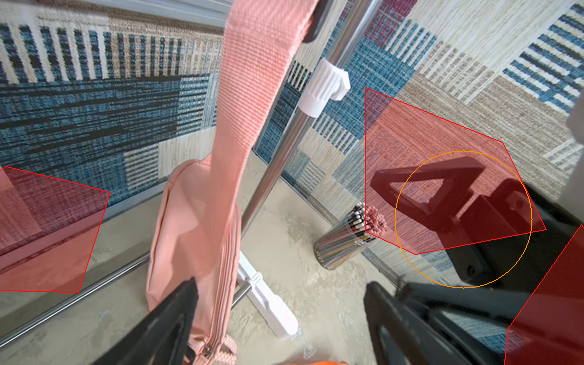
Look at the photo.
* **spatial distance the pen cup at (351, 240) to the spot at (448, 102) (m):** 0.353
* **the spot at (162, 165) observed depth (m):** 0.494
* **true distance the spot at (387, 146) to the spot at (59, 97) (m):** 0.636
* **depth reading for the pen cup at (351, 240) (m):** 0.476
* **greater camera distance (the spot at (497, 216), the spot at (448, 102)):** spot at (448, 102)
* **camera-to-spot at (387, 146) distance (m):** 0.543
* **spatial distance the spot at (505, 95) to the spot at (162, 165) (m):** 0.732
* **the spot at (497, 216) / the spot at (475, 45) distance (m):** 0.405
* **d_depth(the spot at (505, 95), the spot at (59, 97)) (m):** 0.122
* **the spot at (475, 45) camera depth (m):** 0.387
